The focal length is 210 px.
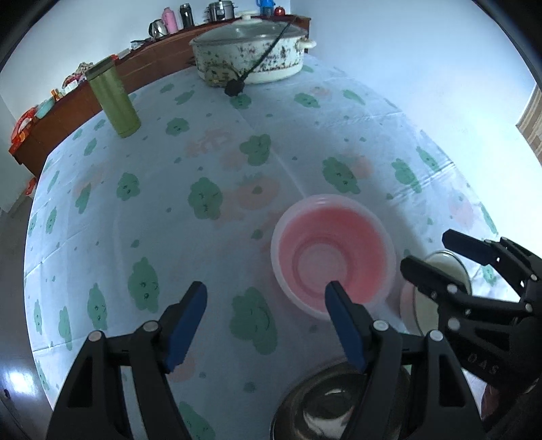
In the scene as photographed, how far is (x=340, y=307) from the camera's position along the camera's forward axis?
91 millimetres

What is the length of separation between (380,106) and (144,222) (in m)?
0.514

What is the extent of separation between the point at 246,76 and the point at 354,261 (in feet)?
1.266

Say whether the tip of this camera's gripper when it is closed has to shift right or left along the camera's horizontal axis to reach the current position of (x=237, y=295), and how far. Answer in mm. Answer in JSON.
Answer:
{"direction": "left", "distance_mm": 29}

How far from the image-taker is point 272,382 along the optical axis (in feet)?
0.552

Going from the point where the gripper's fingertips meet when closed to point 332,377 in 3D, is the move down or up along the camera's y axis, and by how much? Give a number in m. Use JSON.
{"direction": "down", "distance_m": 0.075}

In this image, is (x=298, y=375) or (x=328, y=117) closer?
(x=298, y=375)

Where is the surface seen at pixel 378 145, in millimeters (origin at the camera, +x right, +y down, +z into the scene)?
(195, -149, 296)

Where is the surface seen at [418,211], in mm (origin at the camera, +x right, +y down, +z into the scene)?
(225, -30, 242)

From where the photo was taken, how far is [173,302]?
0.669 feet

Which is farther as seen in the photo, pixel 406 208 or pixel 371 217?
pixel 406 208

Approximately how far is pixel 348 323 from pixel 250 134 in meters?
0.304

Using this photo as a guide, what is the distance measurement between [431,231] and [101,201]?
52.0cm

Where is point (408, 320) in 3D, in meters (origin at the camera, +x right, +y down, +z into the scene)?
(0.147, 0.091, 0.161)

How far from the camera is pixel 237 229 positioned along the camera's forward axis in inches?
9.34

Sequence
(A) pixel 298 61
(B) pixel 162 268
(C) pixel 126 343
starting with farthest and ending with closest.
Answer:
1. (A) pixel 298 61
2. (B) pixel 162 268
3. (C) pixel 126 343

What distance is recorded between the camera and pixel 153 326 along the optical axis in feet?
0.230

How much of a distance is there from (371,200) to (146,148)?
0.377m

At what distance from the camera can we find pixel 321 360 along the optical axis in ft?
0.578

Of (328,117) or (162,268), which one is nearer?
(162,268)

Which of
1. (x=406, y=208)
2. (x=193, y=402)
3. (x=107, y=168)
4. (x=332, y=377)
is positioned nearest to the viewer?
(x=332, y=377)

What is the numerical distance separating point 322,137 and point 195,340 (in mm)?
332

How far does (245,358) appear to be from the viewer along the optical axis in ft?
0.590

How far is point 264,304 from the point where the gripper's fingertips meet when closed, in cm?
8.2

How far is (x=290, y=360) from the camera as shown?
0.583 feet

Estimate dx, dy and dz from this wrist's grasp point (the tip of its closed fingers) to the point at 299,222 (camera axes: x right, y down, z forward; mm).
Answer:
(33, -43, 66)

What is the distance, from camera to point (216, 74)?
0.346m
